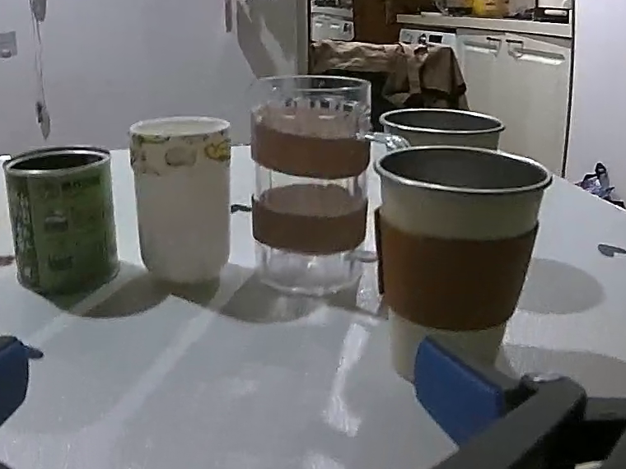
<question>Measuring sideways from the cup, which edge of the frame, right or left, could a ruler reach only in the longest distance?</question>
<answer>right</answer>
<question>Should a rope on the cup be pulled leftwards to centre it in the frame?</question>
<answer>no</answer>
